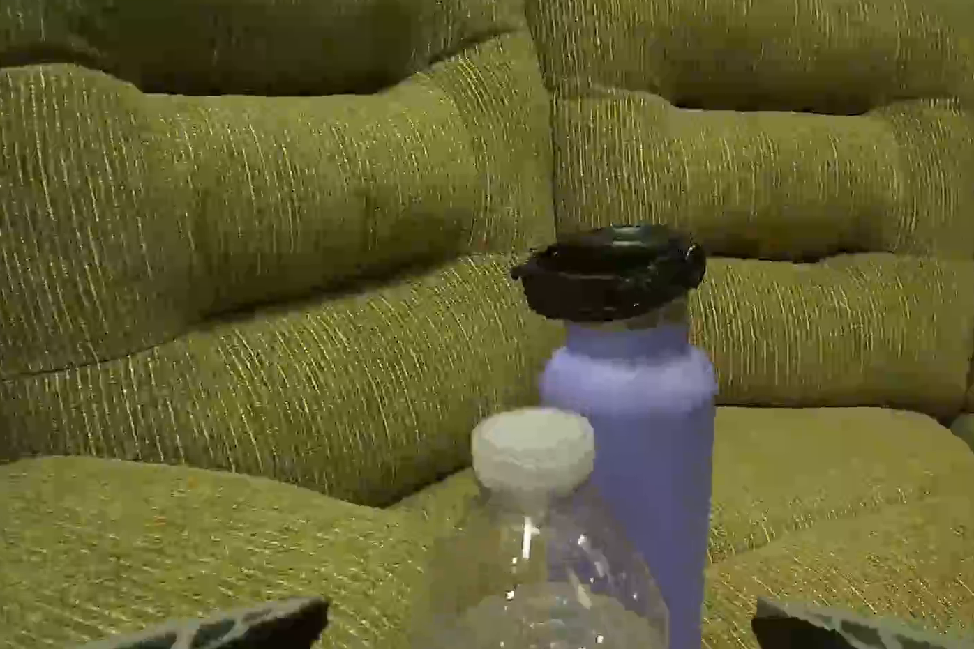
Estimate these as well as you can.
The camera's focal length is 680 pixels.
Query: Can you estimate how wide the cap at pixel column 529, row 449 actually is? In centimeters, please. Round it. Format: JSON
Result: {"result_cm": 3}
Query: depth of the cap at pixel column 529, row 449
In centimeters, please. Round it. Format: JSON
Result: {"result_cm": 15}
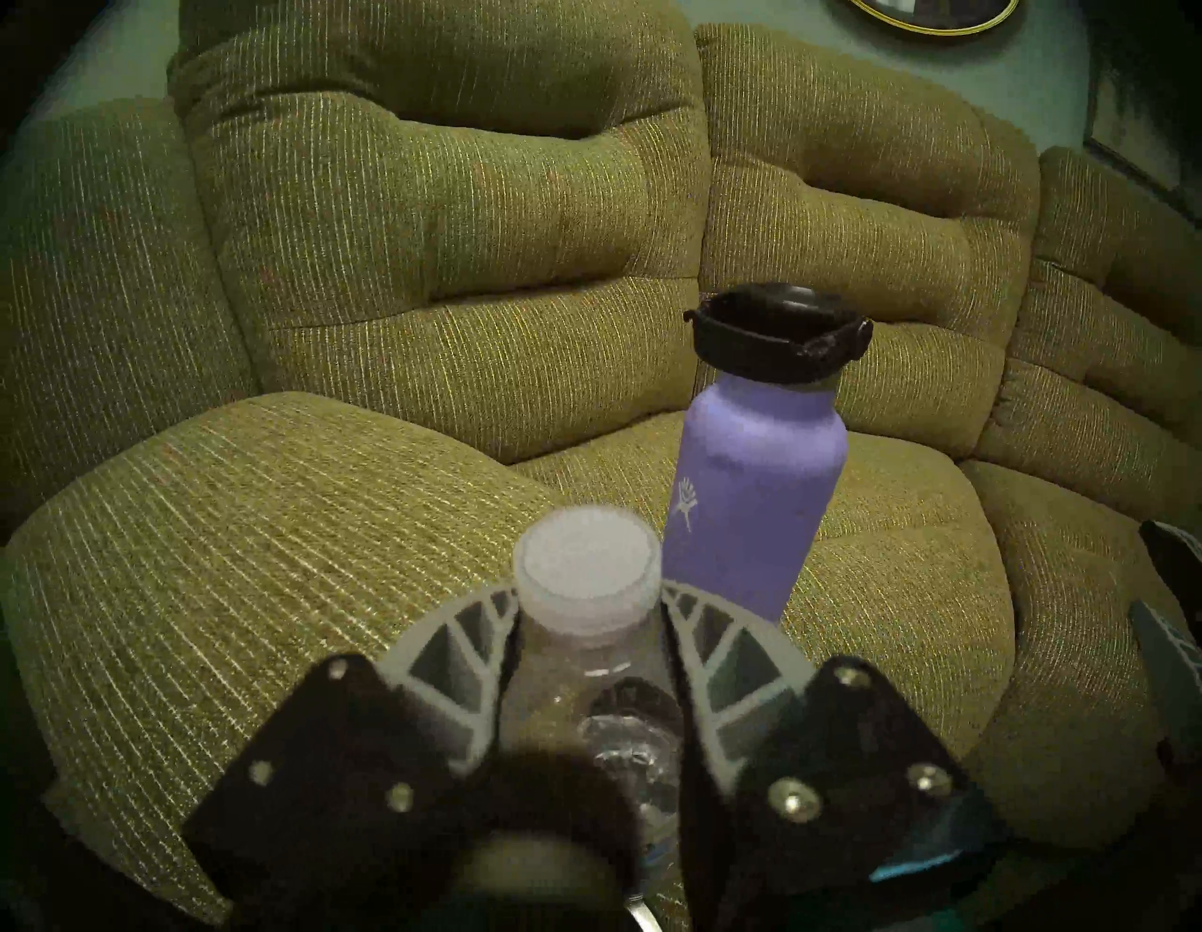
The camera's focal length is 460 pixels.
Query: depth of the cap at pixel column 586, row 564
In centimeters, please. Round it. Format: JSON
Result: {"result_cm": 10}
